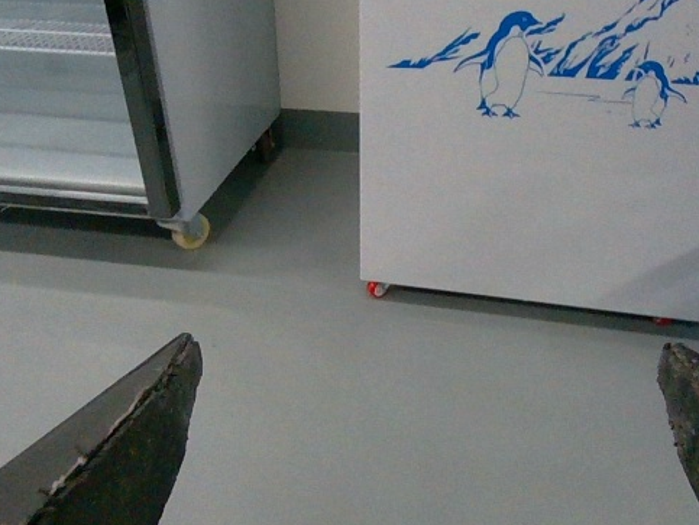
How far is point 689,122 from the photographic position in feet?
2.114

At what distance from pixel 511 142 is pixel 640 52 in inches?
7.04

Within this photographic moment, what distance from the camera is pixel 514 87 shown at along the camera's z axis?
0.685 m

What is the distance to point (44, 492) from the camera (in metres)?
0.066

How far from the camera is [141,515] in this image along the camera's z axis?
0.084 m

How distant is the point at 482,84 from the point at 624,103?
0.546ft

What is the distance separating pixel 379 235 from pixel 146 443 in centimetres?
76.2

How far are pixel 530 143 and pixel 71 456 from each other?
0.721m

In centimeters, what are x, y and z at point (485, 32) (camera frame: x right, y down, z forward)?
(15.7, -26.6, 64.9)

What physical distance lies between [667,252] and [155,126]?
713 mm

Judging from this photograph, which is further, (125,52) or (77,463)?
(125,52)

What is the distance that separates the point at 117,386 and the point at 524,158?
0.702 meters

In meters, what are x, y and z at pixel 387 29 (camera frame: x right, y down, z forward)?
(0.045, -0.277, 0.674)

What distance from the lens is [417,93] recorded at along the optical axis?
71.3cm

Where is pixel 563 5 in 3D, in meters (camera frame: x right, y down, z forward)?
(0.237, -0.285, 0.614)

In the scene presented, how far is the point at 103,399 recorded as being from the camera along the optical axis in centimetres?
8.2

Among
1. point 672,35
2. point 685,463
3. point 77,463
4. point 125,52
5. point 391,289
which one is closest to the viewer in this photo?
point 77,463

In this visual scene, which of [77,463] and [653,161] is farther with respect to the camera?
[653,161]

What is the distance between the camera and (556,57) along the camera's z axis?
2.112ft

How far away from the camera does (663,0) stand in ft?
1.918

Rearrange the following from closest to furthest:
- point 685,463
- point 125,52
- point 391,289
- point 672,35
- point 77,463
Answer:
1. point 77,463
2. point 685,463
3. point 672,35
4. point 125,52
5. point 391,289

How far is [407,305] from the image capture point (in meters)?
0.915
